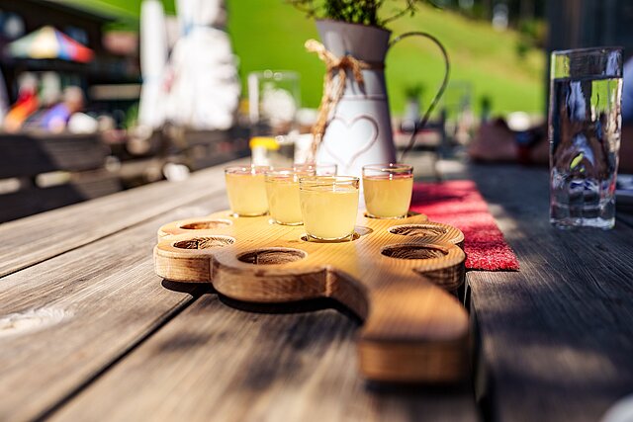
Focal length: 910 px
closer to camera: the wooden shot glass holder or the pitcher handle near (438, 91)? The nearer one is the wooden shot glass holder.
Which is more close to camera, the tall drinking glass near (584, 136) or the shot glass with yellow liquid near (328, 207)? The shot glass with yellow liquid is nearer the lens.
Estimate how far from the lens pixel (214, 347) is. Somewhere near 22.6 inches.
Depth check: is pixel (112, 331) in front of pixel (580, 169) from the camera's point of view? (yes/no) yes
pixel (286, 294) further than 10 inches from cam
(yes/no) yes
What's the spatial distance between the shot glass with yellow liquid near (328, 207) and pixel (112, 331)? Somewhere around 7.4 inches.
